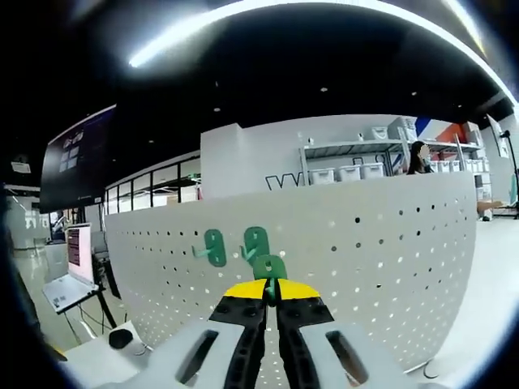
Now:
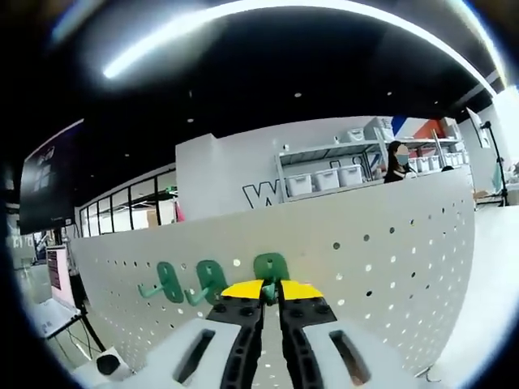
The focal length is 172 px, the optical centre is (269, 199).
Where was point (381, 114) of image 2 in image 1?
[405, 114]
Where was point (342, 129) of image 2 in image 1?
[367, 126]
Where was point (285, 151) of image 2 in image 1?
[310, 144]
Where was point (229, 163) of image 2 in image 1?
[253, 153]
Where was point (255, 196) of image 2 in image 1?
[277, 187]
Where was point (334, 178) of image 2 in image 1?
[356, 174]
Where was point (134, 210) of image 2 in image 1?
[154, 195]
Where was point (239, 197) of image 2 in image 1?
[262, 187]
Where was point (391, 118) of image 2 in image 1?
[415, 119]
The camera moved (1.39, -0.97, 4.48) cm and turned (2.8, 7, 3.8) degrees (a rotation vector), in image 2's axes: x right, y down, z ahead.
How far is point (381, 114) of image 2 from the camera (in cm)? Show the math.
In image 1: (405, 114)
Lens distortion: too large to triangulate
Estimated depth ≈ 260.3 cm
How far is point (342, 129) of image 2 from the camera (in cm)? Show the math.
In image 1: (367, 126)
Lens distortion: too large to triangulate
Estimated depth ≈ 260.9 cm
